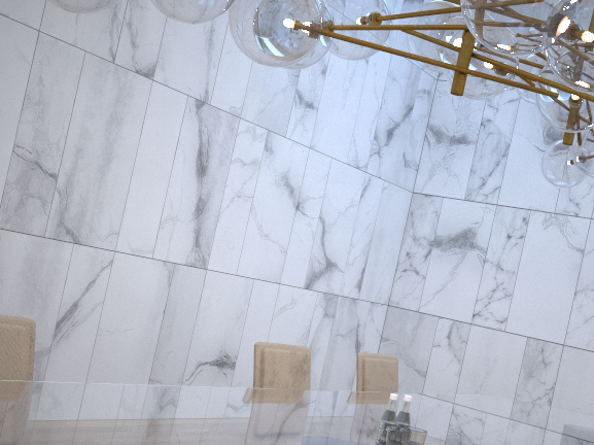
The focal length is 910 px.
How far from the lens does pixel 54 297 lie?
20.4ft

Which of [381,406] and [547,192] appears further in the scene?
[547,192]

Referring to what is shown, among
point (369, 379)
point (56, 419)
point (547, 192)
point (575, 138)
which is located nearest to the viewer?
point (56, 419)

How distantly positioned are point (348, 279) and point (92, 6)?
269 inches

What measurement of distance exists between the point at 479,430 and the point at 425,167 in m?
5.87

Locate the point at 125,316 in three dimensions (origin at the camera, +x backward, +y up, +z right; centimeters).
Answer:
(-676, -69, -126)

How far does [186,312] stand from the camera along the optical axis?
728 cm

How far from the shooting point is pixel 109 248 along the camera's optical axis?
6550 millimetres

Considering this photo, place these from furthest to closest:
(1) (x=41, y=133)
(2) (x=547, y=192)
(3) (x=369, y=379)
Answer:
(2) (x=547, y=192) → (1) (x=41, y=133) → (3) (x=369, y=379)

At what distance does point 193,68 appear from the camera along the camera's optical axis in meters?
6.96

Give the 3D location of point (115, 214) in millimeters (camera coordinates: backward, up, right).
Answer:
(-6553, 50, -1274)

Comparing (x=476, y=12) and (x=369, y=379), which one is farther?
(x=369, y=379)

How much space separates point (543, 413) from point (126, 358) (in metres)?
3.06

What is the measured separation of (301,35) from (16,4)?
3.51 meters

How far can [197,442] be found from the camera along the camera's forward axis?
262cm

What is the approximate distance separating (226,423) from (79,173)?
11.8 feet

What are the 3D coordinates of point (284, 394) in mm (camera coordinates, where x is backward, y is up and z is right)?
(-4049, -765, -55)

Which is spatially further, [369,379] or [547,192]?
[547,192]

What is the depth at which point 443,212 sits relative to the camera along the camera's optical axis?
31.6 ft

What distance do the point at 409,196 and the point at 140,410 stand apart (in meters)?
7.16

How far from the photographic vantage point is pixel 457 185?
31.4ft

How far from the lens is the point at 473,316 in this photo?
921cm

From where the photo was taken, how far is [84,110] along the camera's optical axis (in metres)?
6.22
